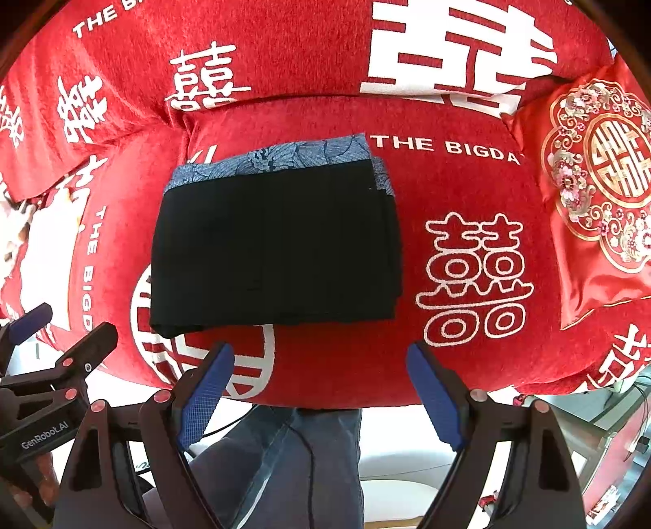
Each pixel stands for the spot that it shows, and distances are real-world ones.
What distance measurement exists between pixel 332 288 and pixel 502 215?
0.274m

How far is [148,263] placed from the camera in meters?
0.338

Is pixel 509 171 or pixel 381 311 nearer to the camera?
pixel 381 311

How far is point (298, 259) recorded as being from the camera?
0.228 metres

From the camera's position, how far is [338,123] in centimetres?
33.5

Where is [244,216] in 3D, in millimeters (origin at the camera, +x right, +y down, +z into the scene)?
(-77, -57, 238)

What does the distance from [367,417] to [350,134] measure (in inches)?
29.59

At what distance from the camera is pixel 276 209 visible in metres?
0.236

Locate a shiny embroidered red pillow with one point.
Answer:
(598, 183)

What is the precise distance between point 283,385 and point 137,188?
43.4 cm

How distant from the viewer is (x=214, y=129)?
37.6 centimetres

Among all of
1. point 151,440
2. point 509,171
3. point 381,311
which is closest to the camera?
point 151,440

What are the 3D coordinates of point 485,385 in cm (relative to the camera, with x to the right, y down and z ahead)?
(23.4, 16.0, 27.5)

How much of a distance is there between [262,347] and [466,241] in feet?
0.952

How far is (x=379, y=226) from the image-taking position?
0.227 m

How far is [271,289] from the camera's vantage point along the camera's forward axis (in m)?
0.227

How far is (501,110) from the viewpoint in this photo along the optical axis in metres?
0.328

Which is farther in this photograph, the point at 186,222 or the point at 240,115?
the point at 240,115
